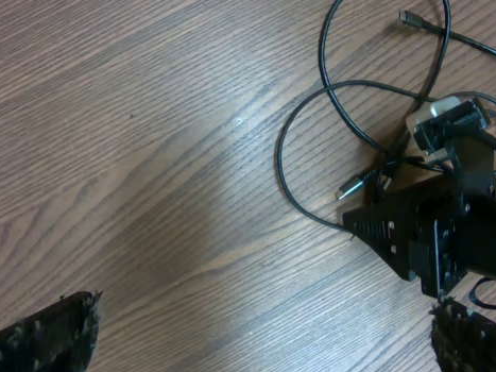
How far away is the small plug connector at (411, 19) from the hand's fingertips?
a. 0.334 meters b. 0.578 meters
a.
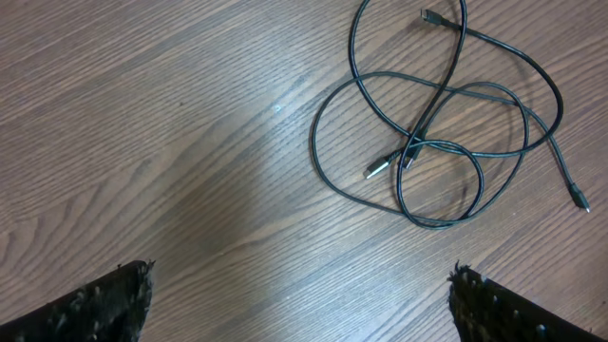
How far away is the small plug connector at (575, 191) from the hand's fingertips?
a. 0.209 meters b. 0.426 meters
b.
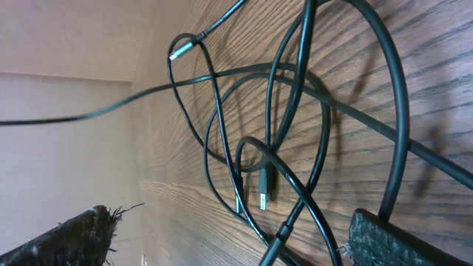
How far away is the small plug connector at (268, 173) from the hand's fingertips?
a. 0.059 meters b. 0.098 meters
b.
